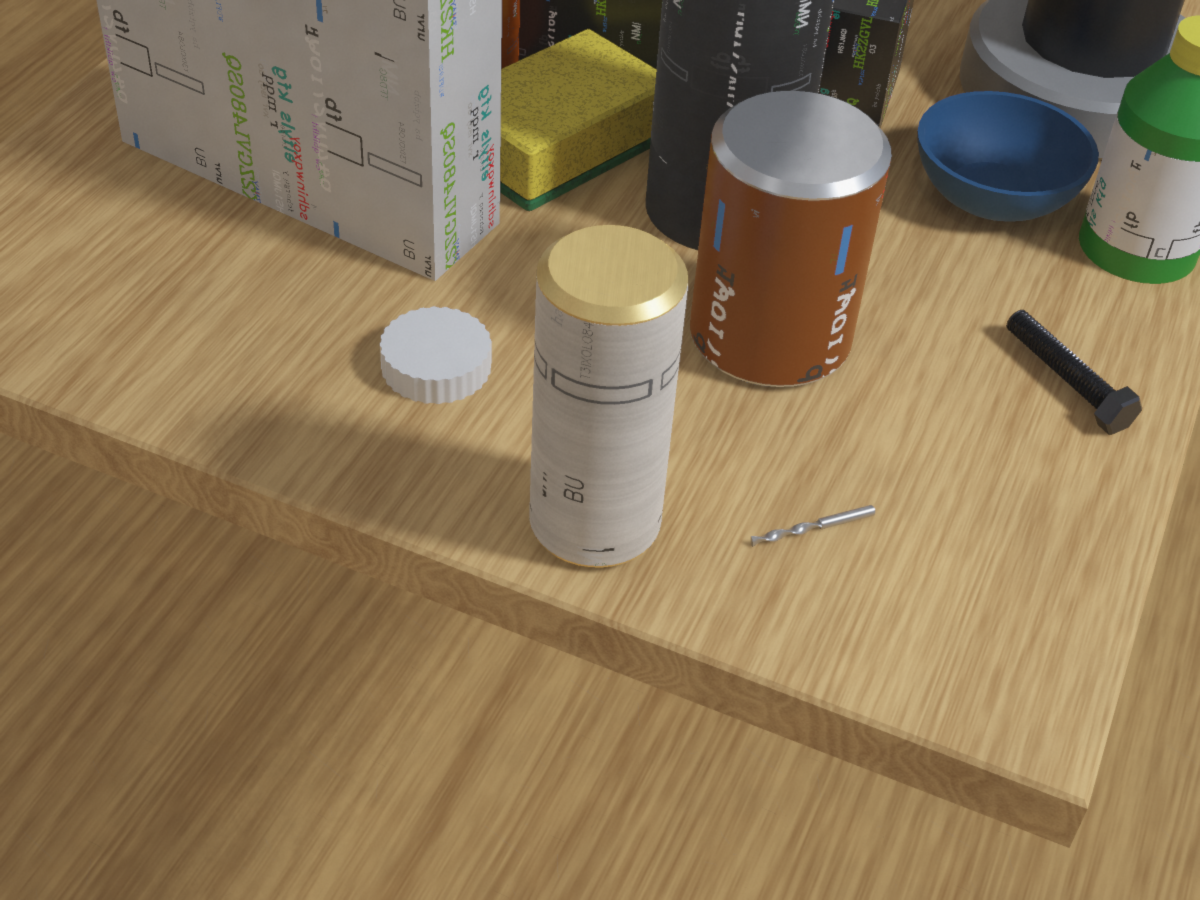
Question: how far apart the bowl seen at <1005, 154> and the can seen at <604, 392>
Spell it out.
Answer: Thirty-seven centimetres.

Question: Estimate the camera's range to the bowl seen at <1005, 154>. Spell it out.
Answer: Eighty-six centimetres.

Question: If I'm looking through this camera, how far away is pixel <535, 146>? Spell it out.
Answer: Eighty centimetres.

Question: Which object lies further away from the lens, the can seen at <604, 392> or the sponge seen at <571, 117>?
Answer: The sponge.

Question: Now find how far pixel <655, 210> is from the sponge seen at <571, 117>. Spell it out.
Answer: Six centimetres.

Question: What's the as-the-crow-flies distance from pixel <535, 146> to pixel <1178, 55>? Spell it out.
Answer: Twenty-nine centimetres.

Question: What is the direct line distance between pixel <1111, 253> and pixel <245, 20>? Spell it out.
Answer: Forty-two centimetres.

